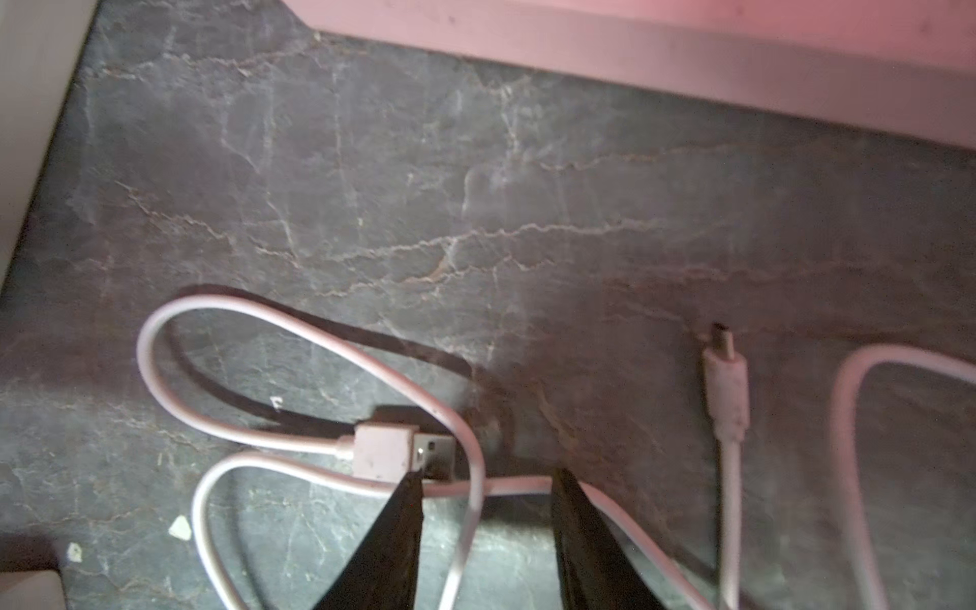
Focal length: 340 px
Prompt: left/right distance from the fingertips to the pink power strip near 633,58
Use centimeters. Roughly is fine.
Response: right by 4 cm

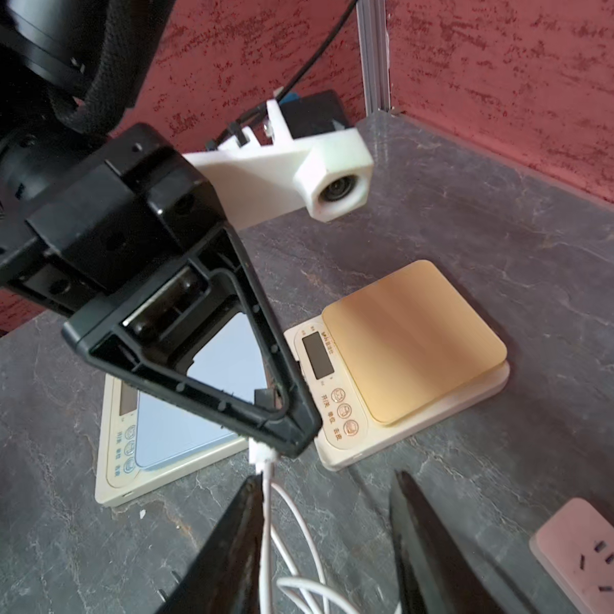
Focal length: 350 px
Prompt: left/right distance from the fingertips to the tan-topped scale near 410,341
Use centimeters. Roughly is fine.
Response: right by 8 cm

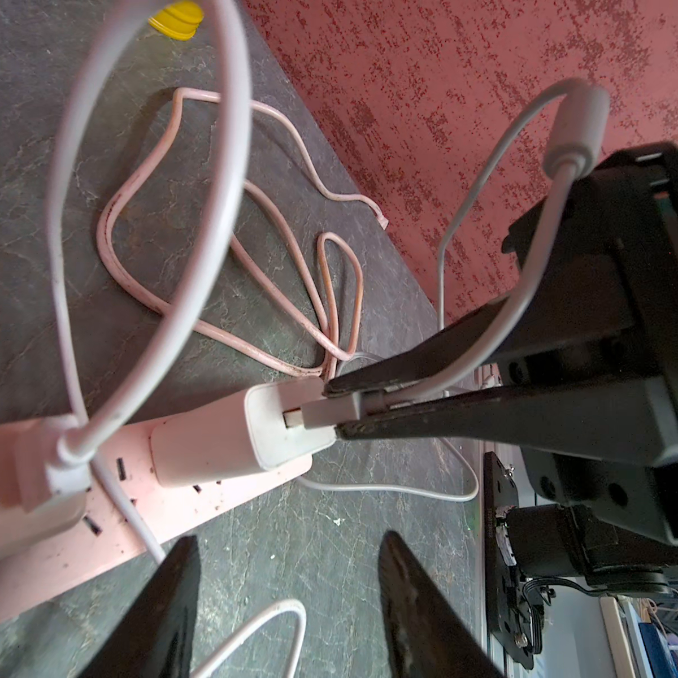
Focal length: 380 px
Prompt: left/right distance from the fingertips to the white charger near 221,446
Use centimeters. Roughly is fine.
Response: left by 2 cm

